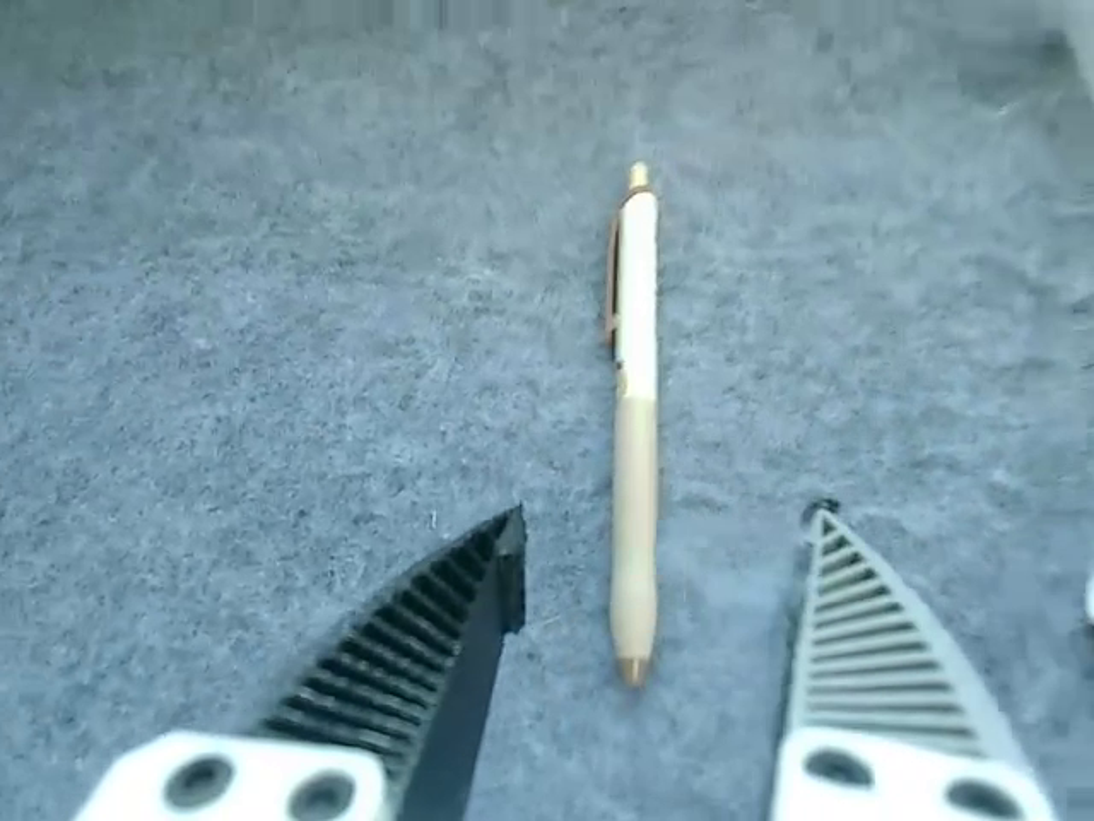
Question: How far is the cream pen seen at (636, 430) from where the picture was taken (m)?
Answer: I'd estimate 0.188 m.

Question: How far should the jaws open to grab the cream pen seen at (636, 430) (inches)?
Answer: roughly 0.4 in

